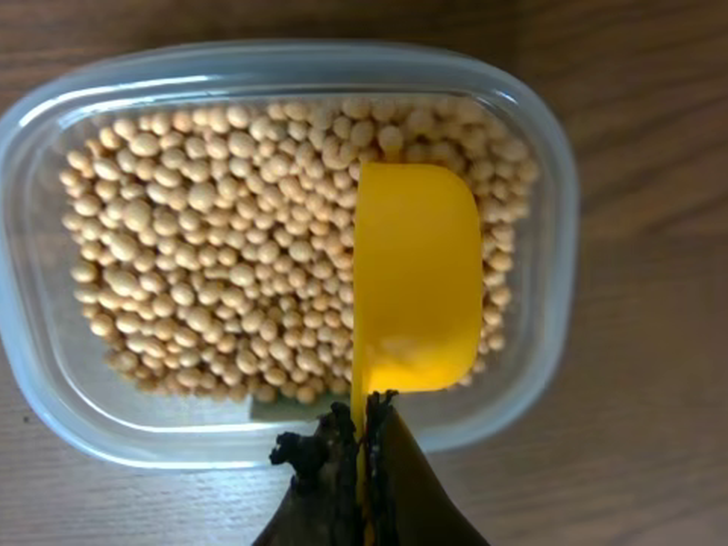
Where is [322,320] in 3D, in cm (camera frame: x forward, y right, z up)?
(16.2, -1.4, -1.6)

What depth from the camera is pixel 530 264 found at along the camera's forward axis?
0.491 ft

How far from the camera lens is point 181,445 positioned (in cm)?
15.0

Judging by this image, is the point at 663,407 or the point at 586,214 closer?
the point at 586,214

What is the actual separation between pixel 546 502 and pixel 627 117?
197 mm

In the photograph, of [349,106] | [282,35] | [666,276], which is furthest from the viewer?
[666,276]

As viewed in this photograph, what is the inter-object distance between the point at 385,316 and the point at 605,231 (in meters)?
0.157

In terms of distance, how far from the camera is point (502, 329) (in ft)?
0.526

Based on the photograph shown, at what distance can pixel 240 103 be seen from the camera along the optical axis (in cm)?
13.4

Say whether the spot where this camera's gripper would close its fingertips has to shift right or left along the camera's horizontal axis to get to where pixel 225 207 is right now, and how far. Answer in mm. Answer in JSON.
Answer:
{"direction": "left", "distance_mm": 38}

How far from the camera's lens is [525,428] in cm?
24.9

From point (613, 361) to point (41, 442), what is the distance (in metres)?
0.275

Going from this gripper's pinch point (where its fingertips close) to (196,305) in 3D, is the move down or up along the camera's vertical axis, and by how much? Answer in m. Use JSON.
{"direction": "up", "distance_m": 0.024}

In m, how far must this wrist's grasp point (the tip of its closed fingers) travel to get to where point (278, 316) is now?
0.074

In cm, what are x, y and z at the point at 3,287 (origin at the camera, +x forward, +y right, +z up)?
(12.9, -9.8, -0.4)

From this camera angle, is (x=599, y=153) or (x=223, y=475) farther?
(x=223, y=475)

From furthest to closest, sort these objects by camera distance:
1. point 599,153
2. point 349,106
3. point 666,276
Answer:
point 666,276 > point 599,153 > point 349,106

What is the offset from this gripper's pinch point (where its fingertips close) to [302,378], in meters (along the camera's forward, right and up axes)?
(0.069, -0.017, -0.001)

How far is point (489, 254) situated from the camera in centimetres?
15.4

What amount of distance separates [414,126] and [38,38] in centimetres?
14.5

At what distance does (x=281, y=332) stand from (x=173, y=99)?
0.079 metres

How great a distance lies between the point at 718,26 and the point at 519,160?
13.1 centimetres

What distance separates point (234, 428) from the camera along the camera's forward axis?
157 mm

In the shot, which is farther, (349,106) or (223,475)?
(223,475)

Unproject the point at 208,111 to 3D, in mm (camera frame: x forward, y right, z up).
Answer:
(135, -43, 45)

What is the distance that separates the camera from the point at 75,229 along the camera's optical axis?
14.2 cm

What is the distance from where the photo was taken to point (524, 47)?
0.192m
